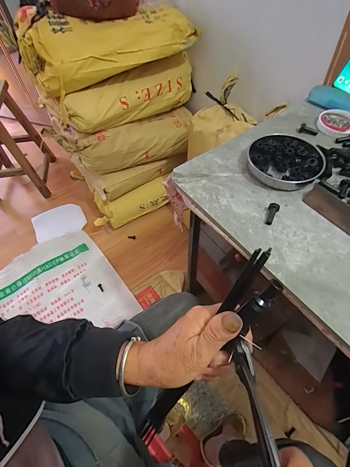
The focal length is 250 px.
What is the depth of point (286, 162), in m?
0.47
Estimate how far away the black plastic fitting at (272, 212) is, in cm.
41.7
